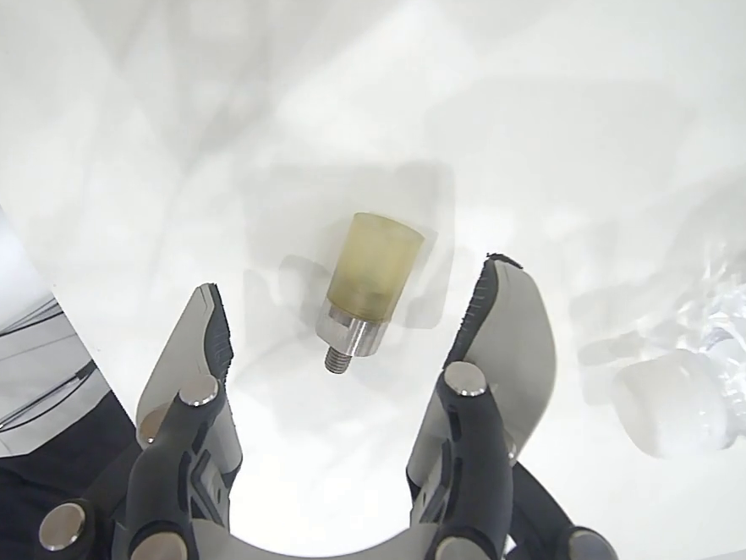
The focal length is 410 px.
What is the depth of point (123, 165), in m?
0.159
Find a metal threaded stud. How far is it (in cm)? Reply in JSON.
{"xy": [370, 286], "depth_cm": 14.1}
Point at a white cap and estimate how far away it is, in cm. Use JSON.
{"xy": [660, 406], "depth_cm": 12.0}
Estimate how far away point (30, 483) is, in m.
0.505
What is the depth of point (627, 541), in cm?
19.2
